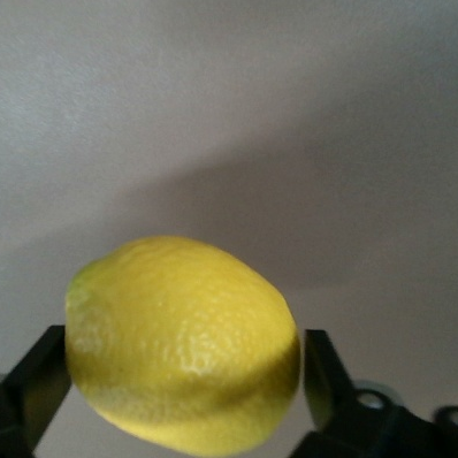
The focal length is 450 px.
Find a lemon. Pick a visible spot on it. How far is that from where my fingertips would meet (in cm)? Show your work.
Where the fingertips would meet: pixel (188, 355), depth ≈ 16.4 cm
Lemon: pixel (183, 343), depth ≈ 11.4 cm
Ahead = object depth − fingertip depth = 11.4 − 16.4 = -5.0 cm
Right of the fingertips ≈ 0.2 cm
Down from the fingertips ≈ -2.2 cm
Total distance = √(ahead² + right² + down²) = √((-5.0)² + 0.2² + (-2.2)²) = 5.5 cm
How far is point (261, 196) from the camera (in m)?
0.218
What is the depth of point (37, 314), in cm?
23.3
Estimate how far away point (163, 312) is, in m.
0.116
